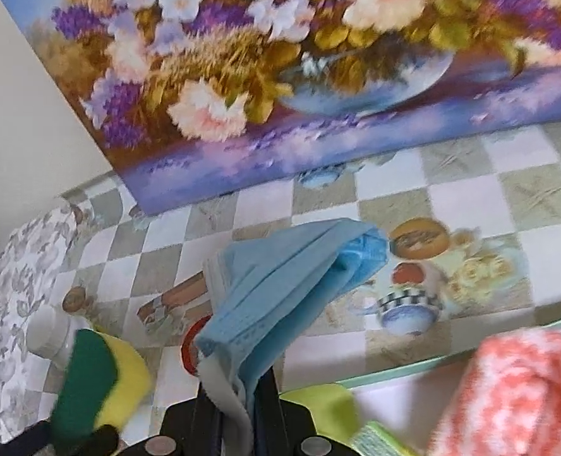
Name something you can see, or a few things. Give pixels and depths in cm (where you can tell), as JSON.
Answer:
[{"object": "pink-and-white fluffy cloth", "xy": [548, 410], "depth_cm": 17.2}, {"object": "flower painting", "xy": [313, 12], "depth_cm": 29.6}, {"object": "folded blue face mask", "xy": [281, 290]}, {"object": "red ring", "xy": [190, 347]}, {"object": "tray", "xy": [426, 364], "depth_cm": 22.3}, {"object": "lime-green cloth", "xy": [320, 407]}]

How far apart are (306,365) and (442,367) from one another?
107mm

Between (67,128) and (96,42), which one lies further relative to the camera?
(67,128)

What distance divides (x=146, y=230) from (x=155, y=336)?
15.6cm

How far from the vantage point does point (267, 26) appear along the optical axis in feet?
1.019

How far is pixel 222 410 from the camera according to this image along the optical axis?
90 millimetres

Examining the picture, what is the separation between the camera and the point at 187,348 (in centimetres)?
32.7

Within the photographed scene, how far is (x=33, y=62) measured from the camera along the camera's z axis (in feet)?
1.352

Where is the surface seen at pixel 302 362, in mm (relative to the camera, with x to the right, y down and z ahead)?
(19, 104, 290)

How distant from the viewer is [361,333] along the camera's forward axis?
11.15 inches

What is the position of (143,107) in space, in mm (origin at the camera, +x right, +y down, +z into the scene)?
(-142, -132, 381)

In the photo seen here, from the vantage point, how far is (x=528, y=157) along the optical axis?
0.971 ft

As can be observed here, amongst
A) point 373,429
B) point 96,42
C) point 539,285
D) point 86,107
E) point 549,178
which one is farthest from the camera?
point 86,107

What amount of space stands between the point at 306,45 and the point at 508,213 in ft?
0.723

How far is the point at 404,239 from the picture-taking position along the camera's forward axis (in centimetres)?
31.1

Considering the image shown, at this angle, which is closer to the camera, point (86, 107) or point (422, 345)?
point (422, 345)

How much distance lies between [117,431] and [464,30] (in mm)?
404

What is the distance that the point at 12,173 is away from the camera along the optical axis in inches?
23.21
